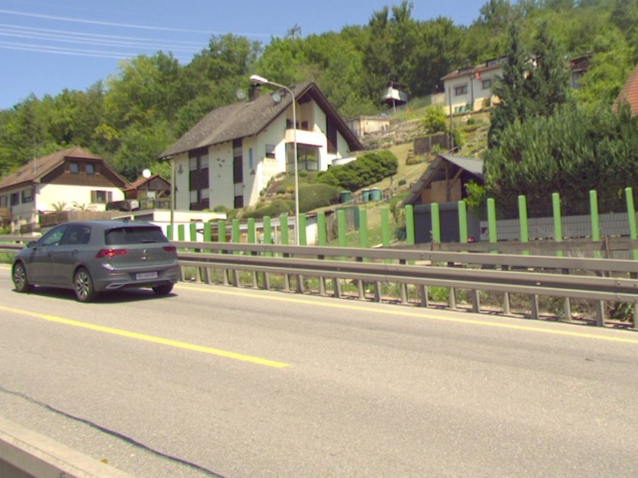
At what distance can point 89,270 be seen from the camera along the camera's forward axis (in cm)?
1226

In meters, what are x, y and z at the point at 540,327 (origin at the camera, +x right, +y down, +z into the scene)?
(3.05, 1.18, 9.34)

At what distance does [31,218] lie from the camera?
69033 mm

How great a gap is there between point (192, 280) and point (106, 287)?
157cm

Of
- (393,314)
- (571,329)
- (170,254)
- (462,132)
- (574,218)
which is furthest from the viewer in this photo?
(462,132)

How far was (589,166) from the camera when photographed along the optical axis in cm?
1834

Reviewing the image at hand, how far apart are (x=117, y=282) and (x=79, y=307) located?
97 centimetres

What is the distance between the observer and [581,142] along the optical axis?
1874 cm

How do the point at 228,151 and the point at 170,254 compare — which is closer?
the point at 170,254

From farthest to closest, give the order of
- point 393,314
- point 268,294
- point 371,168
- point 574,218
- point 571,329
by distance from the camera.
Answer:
point 371,168 → point 574,218 → point 268,294 → point 393,314 → point 571,329

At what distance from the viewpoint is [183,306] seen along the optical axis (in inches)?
483

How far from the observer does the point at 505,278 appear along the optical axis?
1008 cm

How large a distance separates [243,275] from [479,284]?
7256 mm

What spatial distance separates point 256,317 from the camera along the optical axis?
1084cm

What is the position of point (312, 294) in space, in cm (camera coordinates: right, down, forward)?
(-11, 106, 1361)

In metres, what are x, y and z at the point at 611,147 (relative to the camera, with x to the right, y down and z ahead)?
(7.81, -2.36, 17.79)

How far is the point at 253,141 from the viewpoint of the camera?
53.8 m

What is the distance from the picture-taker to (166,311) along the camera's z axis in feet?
38.0

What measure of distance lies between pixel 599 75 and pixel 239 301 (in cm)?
5078

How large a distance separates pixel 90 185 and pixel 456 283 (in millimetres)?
66775

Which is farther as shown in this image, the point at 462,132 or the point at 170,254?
the point at 462,132

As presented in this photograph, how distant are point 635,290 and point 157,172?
240 ft

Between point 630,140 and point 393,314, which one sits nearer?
point 393,314
